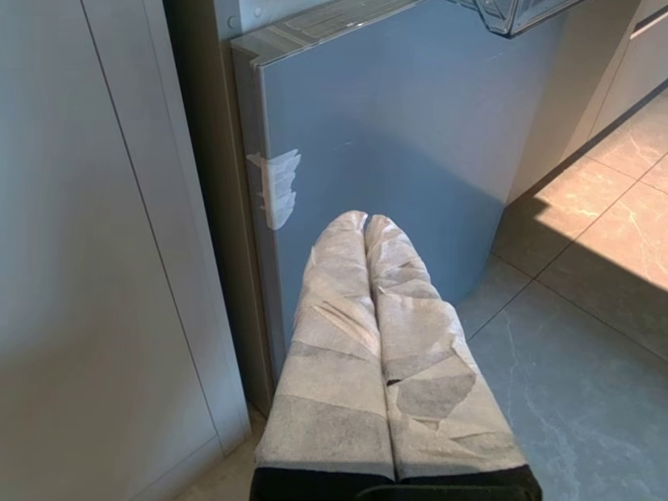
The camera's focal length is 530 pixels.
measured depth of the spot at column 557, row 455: 103.8 centimeters
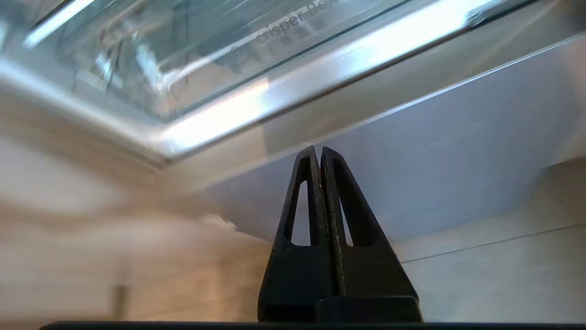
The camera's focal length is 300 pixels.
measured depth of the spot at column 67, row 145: 42.0 centimeters
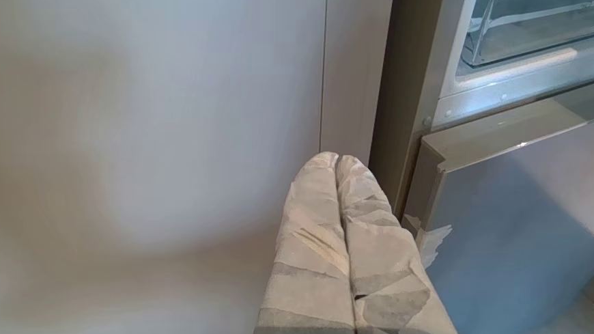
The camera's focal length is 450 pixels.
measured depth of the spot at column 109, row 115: 35.3 centimeters
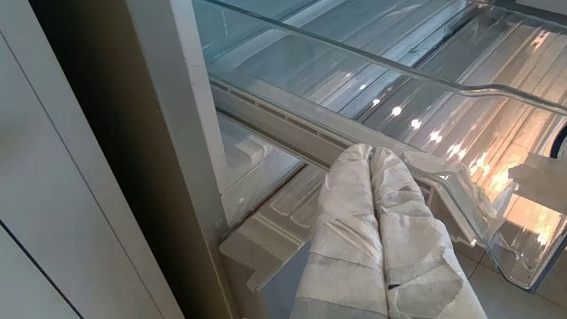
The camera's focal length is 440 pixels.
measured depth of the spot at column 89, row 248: 31.7 centimeters
